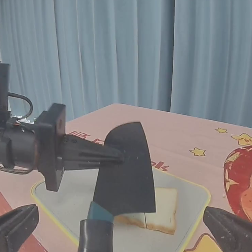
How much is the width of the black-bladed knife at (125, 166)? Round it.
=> 6 cm
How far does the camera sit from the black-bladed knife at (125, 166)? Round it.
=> 21 cm
